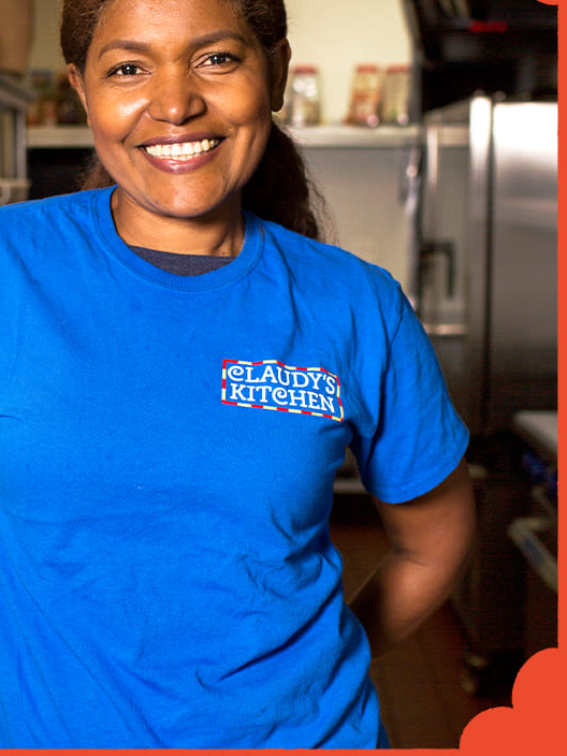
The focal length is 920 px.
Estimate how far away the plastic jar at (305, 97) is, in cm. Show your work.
Opposite edges: (303, 65), (302, 127)
True span ≈ 33.6 cm
Span in the image = √((303 − 302)² + (127 − 65)²) = 62 px
Depth = focal length × true span ÷ span in the image = 920 × 33.6 ÷ 62 = 498.6 cm
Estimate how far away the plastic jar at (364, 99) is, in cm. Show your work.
Opposite edges: (366, 64), (361, 127)
True span ≈ 33.7 cm
Span in the image = √((366 − 361)² + (127 − 64)²) = 63 px
Depth = focal length × true span ÷ span in the image = 920 × 33.7 ÷ 63 = 492.1 cm
